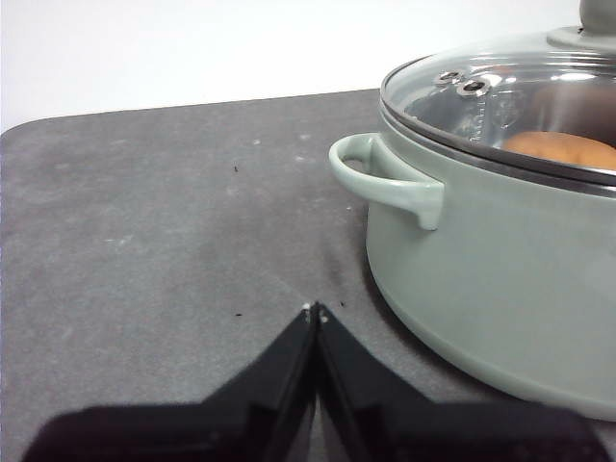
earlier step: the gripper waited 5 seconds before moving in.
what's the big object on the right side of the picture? a pale green pot with a glass lid
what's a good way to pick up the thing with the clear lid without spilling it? hold both side handles, keep it level
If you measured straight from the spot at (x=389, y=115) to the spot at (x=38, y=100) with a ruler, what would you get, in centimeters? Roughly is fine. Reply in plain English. The Euclidean distance from the spot at (x=389, y=115) to the spot at (x=38, y=100) measures 68 cm.
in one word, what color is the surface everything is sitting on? grey
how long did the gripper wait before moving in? it waited 5 seconds.
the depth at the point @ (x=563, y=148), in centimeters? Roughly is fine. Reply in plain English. From the lens, the point @ (x=563, y=148) is about 27 cm away.
